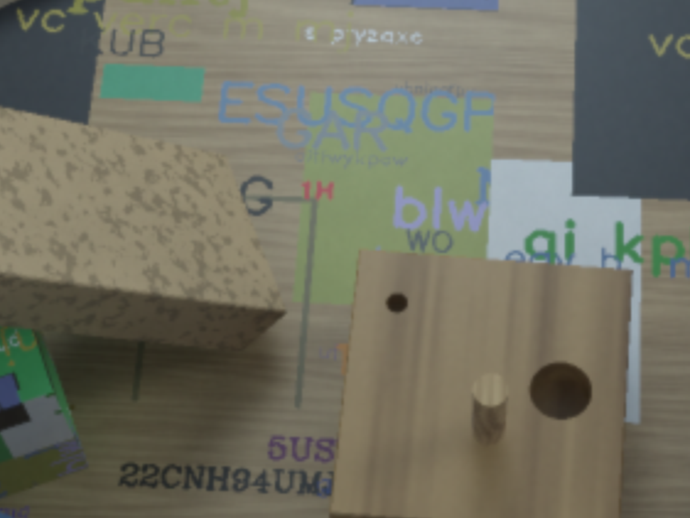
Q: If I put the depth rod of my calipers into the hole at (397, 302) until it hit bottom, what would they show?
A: 0.2 in
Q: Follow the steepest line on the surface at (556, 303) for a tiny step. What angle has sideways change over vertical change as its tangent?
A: 90 degrees
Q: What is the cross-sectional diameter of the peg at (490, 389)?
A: 0.3 in
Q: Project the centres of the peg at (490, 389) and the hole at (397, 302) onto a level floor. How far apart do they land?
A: 1.6 in
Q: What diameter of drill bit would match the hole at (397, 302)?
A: 0.2 in
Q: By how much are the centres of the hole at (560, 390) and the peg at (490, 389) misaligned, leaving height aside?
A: 0.8 in
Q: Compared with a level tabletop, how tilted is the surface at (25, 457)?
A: 90 degrees
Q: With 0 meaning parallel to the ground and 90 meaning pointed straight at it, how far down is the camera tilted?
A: 62 degrees
